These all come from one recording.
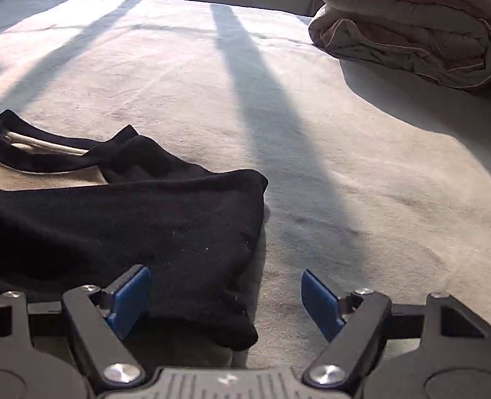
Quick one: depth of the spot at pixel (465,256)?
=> 10.0 in.
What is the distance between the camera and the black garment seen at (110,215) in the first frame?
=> 8.4 in.
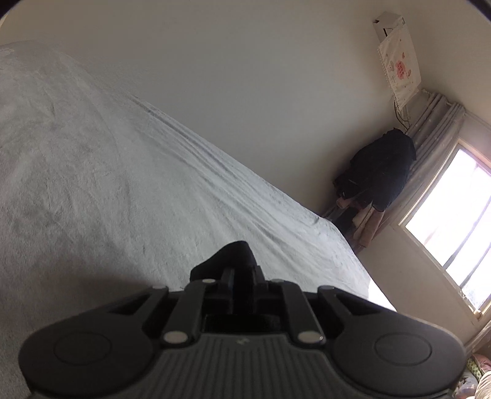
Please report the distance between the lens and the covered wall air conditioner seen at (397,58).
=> 47.6 in.
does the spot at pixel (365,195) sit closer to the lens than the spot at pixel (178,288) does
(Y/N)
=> N.
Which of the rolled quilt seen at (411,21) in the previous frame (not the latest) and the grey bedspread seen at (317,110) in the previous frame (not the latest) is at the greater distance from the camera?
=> The rolled quilt.
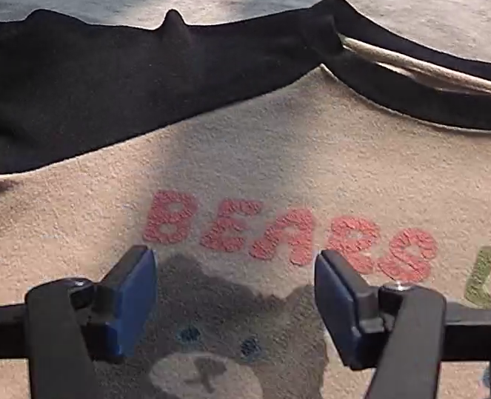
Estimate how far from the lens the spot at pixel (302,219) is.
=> 8.6 in.
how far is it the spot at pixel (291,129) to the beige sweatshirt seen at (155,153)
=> 2.5 in.
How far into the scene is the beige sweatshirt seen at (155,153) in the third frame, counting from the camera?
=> 9.6 in.
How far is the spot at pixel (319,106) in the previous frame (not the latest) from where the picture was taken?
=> 57.1 in.
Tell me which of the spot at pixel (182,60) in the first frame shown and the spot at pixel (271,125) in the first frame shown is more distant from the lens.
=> The spot at pixel (182,60) in the first frame shown.
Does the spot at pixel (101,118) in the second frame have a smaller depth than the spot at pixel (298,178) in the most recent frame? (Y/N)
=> N.
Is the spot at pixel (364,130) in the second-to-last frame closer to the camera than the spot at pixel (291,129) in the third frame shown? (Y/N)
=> N.
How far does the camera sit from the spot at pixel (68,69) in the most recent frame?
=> 11.5 in.
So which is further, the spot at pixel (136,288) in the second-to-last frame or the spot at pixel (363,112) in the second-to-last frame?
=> The spot at pixel (363,112) in the second-to-last frame.
